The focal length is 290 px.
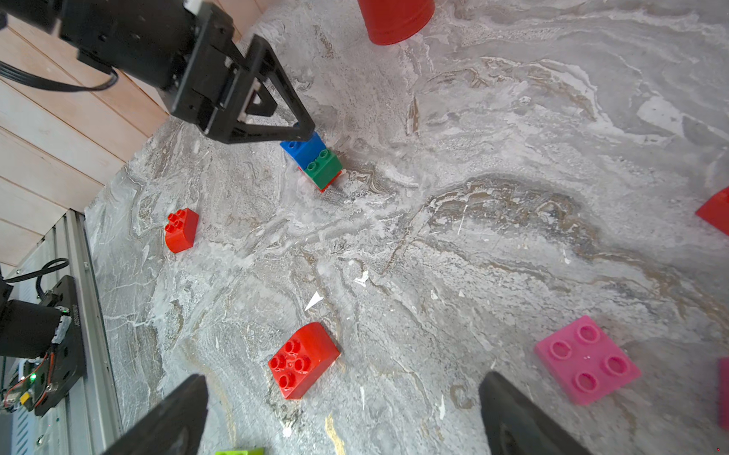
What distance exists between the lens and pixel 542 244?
21.2 centimetres

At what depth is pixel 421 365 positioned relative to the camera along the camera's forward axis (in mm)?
206

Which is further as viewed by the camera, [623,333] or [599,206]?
[599,206]

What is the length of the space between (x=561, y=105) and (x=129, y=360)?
1.660ft

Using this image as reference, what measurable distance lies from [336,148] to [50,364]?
43.6 centimetres

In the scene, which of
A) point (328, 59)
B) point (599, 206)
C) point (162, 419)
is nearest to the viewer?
point (162, 419)

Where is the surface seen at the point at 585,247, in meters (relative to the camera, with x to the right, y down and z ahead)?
(0.148, 0.013, 0.202)

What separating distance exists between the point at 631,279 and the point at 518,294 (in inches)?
2.43

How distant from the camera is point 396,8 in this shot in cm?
35.5

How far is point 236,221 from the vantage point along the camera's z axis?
0.35 metres

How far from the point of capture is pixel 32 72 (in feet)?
1.46

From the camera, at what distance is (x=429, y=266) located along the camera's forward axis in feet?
0.77

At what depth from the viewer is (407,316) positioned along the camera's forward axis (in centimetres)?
22.5

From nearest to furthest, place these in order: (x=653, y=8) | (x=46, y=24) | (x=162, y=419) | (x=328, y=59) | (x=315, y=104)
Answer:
(x=162, y=419) < (x=46, y=24) < (x=653, y=8) < (x=315, y=104) < (x=328, y=59)

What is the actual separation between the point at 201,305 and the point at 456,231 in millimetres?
280

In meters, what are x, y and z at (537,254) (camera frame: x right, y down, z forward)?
(0.122, 0.018, 0.211)

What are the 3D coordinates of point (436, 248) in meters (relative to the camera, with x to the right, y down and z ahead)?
(0.059, 0.016, 0.240)

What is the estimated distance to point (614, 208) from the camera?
20.6 cm

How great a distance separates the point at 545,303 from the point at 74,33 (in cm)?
31.9

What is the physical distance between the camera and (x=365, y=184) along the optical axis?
0.30m

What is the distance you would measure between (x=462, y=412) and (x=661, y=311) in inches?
4.97

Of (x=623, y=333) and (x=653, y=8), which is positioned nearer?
(x=623, y=333)

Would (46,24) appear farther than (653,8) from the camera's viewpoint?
No
